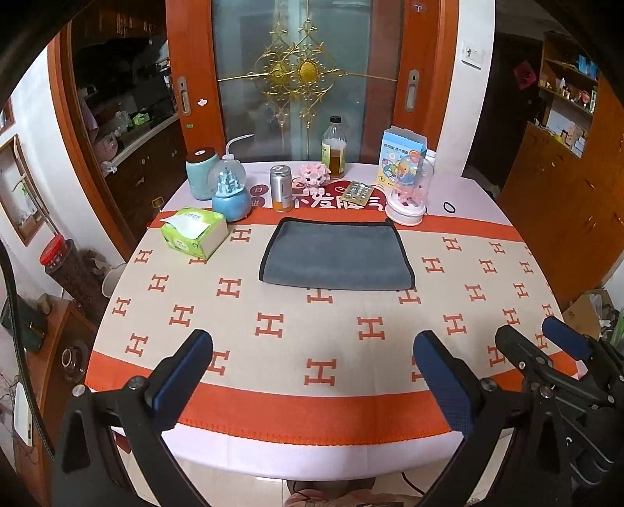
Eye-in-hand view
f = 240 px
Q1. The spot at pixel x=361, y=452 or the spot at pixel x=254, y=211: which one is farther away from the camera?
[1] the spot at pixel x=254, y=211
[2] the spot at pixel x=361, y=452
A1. [1]

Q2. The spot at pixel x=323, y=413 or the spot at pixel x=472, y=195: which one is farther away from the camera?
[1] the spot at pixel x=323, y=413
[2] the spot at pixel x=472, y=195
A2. [2]

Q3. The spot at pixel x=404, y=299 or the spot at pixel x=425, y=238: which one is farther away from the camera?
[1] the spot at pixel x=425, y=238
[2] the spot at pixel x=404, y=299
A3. [1]

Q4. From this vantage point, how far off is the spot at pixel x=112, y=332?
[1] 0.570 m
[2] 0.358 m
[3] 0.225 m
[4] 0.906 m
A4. [2]

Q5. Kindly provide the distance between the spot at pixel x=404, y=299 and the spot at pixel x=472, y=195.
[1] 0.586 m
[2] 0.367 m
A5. [1]

